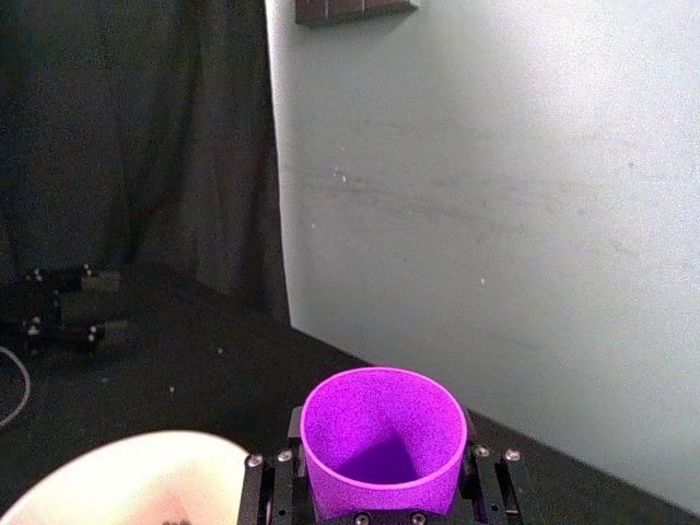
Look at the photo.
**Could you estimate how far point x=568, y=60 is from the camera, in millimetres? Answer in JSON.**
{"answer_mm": 578}

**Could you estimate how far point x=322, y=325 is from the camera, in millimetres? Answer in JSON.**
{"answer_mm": 1012}

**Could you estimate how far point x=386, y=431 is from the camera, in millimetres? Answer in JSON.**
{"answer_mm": 155}

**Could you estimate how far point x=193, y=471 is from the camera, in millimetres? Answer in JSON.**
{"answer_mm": 275}

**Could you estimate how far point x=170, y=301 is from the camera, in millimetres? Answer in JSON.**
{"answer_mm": 673}

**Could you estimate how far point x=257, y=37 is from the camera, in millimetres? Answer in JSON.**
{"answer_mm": 844}

